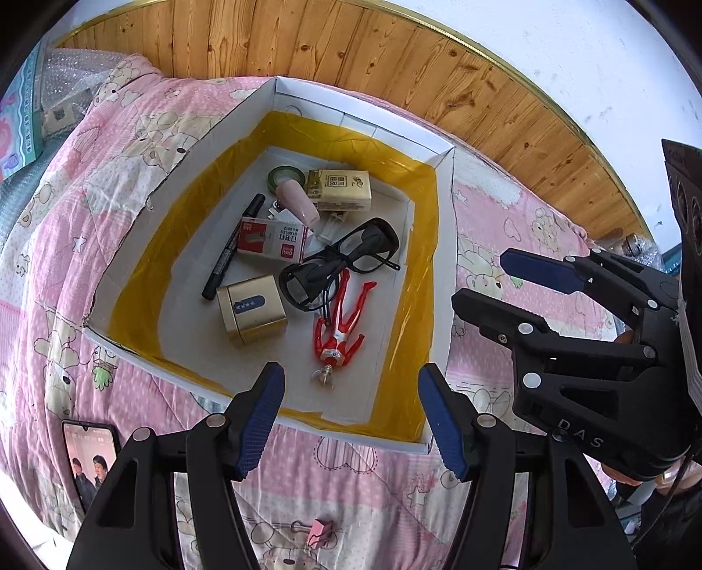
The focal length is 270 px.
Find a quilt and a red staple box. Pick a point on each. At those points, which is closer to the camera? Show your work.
Quilt: at (381, 496), depth ≈ 22.2 cm
Red staple box: at (270, 245), depth ≈ 25.3 cm
Comparison: 22.2 < 25.3
Answer: quilt
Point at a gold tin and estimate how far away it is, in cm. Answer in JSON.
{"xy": [252, 313], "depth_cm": 20.8}
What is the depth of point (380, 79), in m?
0.367
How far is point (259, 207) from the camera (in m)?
0.284
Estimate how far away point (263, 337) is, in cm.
23.3
